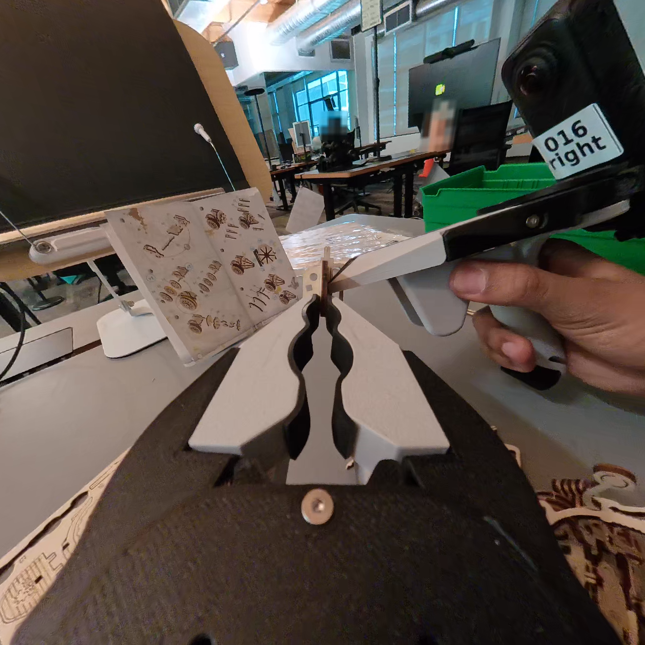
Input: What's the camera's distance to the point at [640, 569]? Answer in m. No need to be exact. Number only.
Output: 0.12
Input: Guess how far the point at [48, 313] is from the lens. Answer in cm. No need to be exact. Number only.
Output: 244
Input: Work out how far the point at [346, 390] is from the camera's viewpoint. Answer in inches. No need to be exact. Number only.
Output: 3
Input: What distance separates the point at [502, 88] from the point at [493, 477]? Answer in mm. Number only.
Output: 7037
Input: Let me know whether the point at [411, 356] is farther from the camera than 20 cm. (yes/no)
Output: No
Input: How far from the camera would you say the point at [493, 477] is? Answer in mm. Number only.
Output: 59
